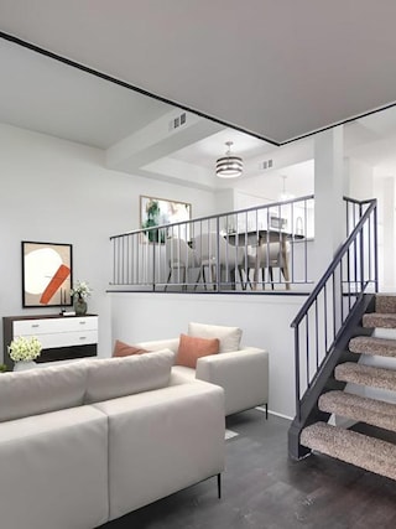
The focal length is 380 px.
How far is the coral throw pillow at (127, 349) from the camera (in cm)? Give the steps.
Edges: (112, 352), (147, 352)
Physical span ≈ 26.9 cm
Apparent span = 147 − 112 = 35 px
Depth = focal length × physical span / apparent span = 380 × 26.9 / 35 = 292.1 cm
